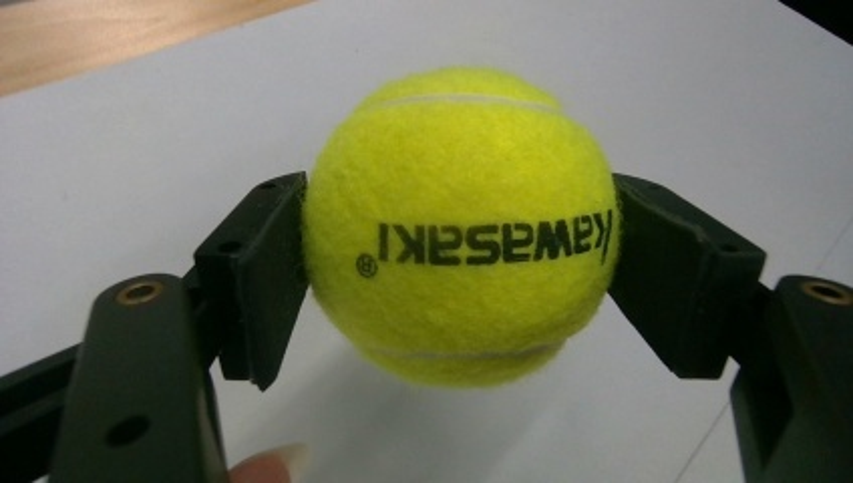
How about the tennis ball at 459,216, does it exceed 3 centimetres across?
a: No
b: Yes
b
